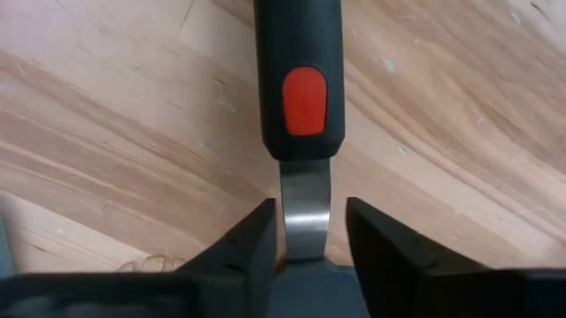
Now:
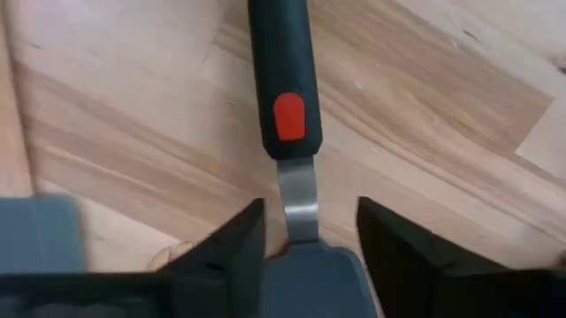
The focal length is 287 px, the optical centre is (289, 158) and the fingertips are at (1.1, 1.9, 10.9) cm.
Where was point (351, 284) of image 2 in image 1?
[356, 307]
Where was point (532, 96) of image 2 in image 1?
out of view
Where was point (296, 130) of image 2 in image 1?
[313, 121]
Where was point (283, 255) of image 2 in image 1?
[281, 274]
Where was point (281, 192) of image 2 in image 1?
[283, 199]
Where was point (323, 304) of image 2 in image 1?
out of view
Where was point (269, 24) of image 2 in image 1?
out of view
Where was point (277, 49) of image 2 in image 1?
[292, 2]
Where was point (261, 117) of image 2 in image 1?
[262, 100]
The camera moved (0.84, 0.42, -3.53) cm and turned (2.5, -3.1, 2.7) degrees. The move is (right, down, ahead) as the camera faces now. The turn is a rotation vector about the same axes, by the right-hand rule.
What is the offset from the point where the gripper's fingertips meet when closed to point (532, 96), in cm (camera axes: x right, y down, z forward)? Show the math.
Match in image 1: out of view, so can't triangulate
Estimated depth: about 15.0 cm
Right of the camera: about 12.9 cm
Down from the camera: about -3.3 cm
From the fingertips = (right, down, depth) - fingertips = (12.9, -3.3, 15.0) - (1.1, 1.9, 10.9) = (11.8, -5.2, 4.1) cm
If I closed now, would that point be between the fingertips? no
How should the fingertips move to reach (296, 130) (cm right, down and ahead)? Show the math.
Match in image 1: (313, 121)
Lens distortion: small
Corrected for the turn = (313, 121) rotated by (-2.5, 3.1, -2.7) degrees = (327, 132)
Disparity in x = 327 - 296 = 31 px
Pixels from centre = 327 - 289 = 38 px
Depth = (focal length * move right - pixels from centre * move ahead) / disparity = (287 * 0.84 - 38 * (-3.53)) / 31 = (241.08 - (-134.14)) / 31 = 375.22 / 31 = 12.1 cm
Right of the camera = (x - centre x) * depth / focal length = (296 - 289) * 12.1 / 287 = 0.3 cm
Down from the camera = (y - centre y) * depth / focal length = (130 - 158) * 12.1 / 287 = -1.2 cm
From the fingertips = (right, down, depth) - fingertips = (0.3, -1.2, 12.1) - (1.1, 1.9, 10.9) = (-0.8, -3.1, 1.2) cm
If I closed now, would that point be between the fingertips? no
